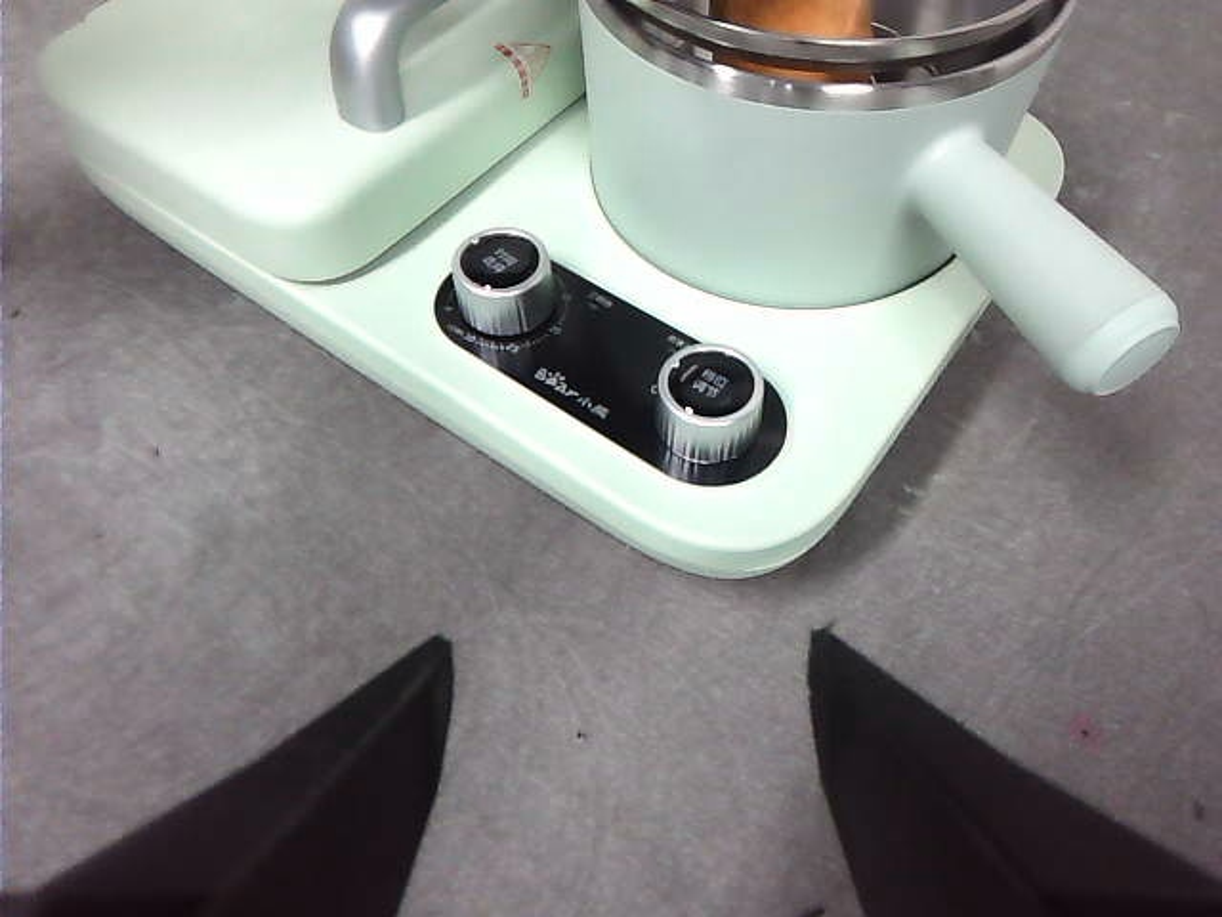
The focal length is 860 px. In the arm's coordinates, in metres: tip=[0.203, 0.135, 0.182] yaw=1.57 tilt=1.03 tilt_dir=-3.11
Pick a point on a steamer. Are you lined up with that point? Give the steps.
Steamer: pixel (804, 172)
Going straight down, the gripper lands at: (654, 898)
Error right in the picture ~ 0.050 m
Error up in the picture ~ 0.171 m
Picture right, in the arm's axes = (cos(yaw), sin(yaw)) = (cos(1.57), sin(1.57)) = (0.001, 1.000)
Picture up, in the arm's axes = (-sin(yaw), cos(yaw)) = (-1.000, 0.001)
Move = error right * picture right + error up * picture up = 0.050 * (0.001, 1.000) + 0.171 * (-1.000, 0.001) = (-0.171, 0.050) m
New position = tip + move = (0.203, 0.135) + (-0.171, 0.050) = (0.032, 0.185) m
Distance to move = sqrt((-0.171)**2 + 0.050**2) = 0.178 m
Lined up (within 0.02 m)? 0.178 >= 0.02, so no
